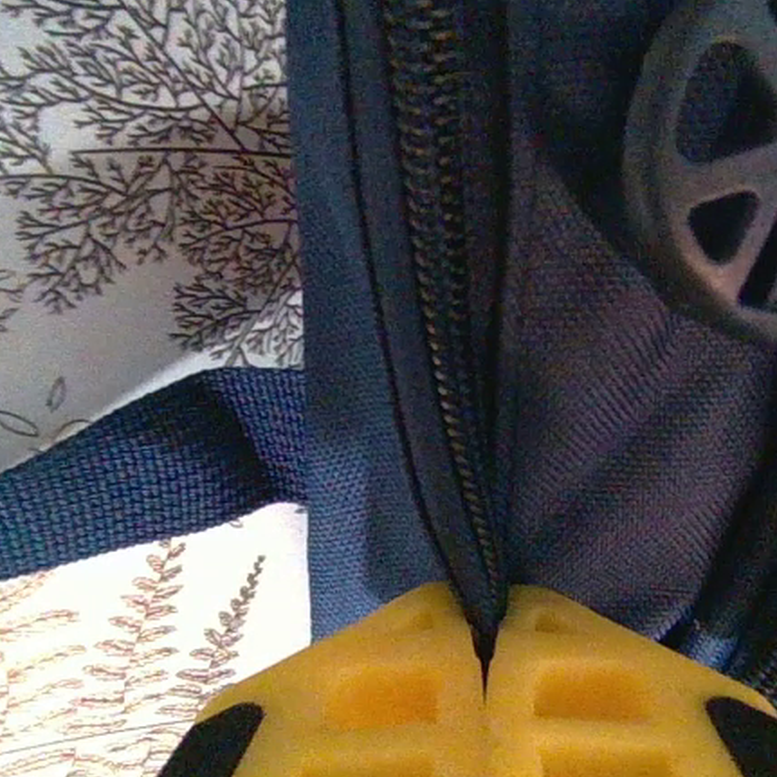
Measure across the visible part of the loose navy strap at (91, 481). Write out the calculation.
Actual span ≈ 1.9 cm
Edges: (78, 434), (110, 550)
Span in pixels = √((110 - 78)² + (550 - 434)²) = 120 px
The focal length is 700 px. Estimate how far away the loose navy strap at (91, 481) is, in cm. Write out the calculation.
Distance = focal length · actual span / span in pixels = 700 · 1.9 / 120 = 11.1 cm
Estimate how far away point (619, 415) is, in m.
0.087
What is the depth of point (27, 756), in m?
0.112
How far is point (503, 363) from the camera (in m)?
0.081
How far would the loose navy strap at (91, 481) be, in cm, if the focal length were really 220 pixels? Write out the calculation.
Distance = focal length · actual span / span in pixels = 220 · 1.9 / 120 = 3.5 cm
